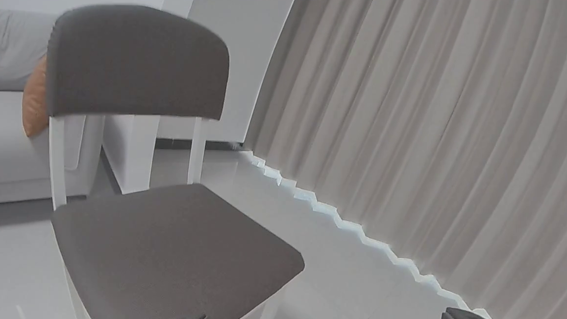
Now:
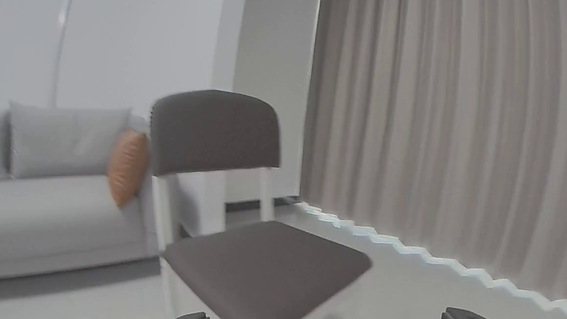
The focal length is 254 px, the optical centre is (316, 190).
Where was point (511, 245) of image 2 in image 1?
[448, 246]
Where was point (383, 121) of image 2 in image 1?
[353, 87]
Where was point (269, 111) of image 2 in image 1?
[221, 50]
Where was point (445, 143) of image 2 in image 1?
[411, 128]
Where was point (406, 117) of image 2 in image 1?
[378, 89]
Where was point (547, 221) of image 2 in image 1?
[490, 234]
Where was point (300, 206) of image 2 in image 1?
[245, 154]
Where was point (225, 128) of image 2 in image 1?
[151, 61]
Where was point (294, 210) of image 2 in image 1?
[238, 158]
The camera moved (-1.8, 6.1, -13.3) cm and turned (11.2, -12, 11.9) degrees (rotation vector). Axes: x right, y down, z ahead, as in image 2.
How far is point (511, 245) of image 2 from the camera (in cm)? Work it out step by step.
Match in image 1: (448, 246)
Lens distortion: too large to triangulate
Estimated depth ~ 124.2 cm
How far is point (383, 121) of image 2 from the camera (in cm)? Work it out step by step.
Match in image 1: (353, 87)
Lens distortion: small
Without the rotation = (353, 87) rotated by (-11.2, 12, -11.9) degrees = (388, 127)
Parallax in y = 127 - 121 = 6 px, too small to triangulate
Estimated depth ~ 185.9 cm
